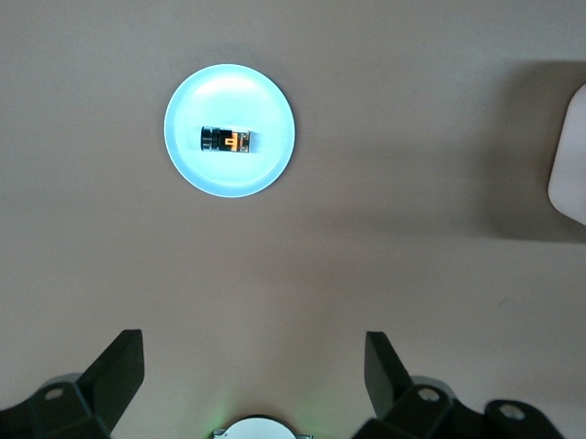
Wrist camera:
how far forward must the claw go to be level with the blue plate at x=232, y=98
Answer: About 38.4 centimeters.
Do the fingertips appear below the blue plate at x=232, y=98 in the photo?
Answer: Yes.
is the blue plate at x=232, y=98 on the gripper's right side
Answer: No.
